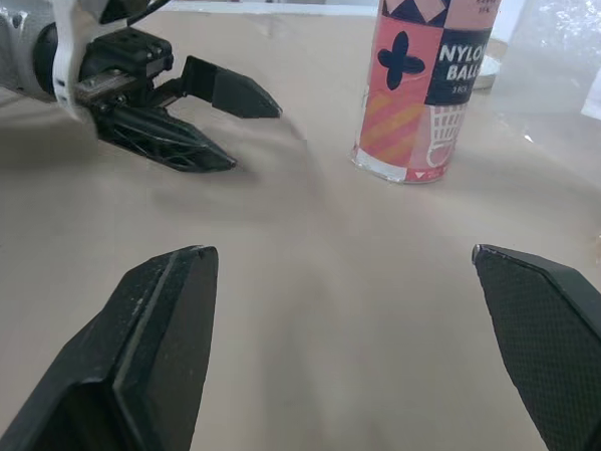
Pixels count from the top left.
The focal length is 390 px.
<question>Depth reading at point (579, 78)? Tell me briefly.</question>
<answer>The camera is 32.1 centimeters from point (579, 78).</answer>
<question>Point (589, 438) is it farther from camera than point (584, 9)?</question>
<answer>Nope</answer>
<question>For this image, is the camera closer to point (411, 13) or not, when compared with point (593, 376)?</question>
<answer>Nope</answer>
